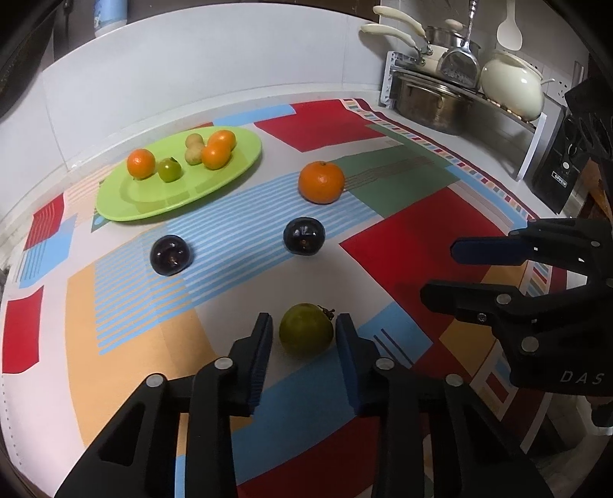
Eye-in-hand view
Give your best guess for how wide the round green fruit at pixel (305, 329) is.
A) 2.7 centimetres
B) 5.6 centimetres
A) 2.7 centimetres
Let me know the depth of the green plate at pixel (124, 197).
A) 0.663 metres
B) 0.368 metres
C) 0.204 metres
C) 0.204 metres
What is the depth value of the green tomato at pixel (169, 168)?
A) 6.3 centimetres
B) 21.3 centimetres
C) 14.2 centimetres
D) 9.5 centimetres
B) 21.3 centimetres
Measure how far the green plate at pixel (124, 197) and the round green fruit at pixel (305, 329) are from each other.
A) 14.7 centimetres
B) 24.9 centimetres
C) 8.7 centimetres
B) 24.9 centimetres
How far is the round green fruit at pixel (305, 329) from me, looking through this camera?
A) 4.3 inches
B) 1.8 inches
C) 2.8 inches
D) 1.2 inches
A) 4.3 inches
